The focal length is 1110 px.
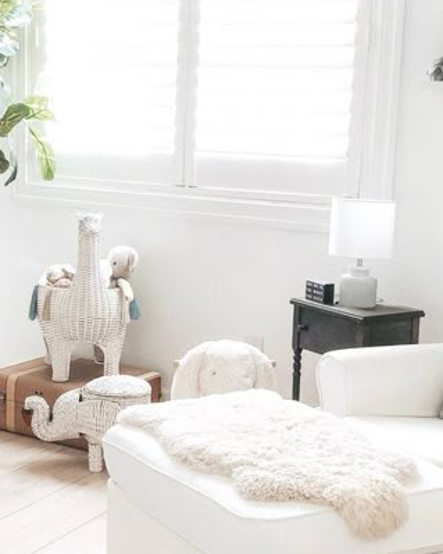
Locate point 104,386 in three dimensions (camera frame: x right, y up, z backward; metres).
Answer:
(-0.40, -0.38, -3.79)

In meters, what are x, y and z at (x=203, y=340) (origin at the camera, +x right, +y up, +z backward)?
(-0.07, -0.25, -4.38)

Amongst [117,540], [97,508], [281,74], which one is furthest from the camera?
[281,74]

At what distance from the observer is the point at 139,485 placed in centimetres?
269

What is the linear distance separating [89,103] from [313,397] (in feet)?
4.92

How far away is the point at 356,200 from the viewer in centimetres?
364

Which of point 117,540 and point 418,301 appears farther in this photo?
point 418,301

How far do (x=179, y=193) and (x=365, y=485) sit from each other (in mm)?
2139

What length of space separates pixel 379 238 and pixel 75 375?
137cm

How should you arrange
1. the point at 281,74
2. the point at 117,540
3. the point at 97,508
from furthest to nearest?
1. the point at 281,74
2. the point at 97,508
3. the point at 117,540

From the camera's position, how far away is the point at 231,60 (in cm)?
417

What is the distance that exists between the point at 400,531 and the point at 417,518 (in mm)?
55

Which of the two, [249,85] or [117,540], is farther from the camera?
[249,85]

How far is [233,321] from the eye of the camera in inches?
169

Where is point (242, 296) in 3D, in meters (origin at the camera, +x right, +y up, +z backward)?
(0.08, -0.08, -4.27)

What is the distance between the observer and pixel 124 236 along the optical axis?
14.8ft

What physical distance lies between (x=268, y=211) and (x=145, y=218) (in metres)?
0.56

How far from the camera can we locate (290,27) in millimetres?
4045

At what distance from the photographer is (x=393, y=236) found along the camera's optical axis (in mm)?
3836

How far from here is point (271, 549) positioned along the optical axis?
228cm

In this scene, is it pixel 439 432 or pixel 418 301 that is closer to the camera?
pixel 439 432

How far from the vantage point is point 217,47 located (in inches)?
165

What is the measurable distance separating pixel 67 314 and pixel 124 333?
0.84ft
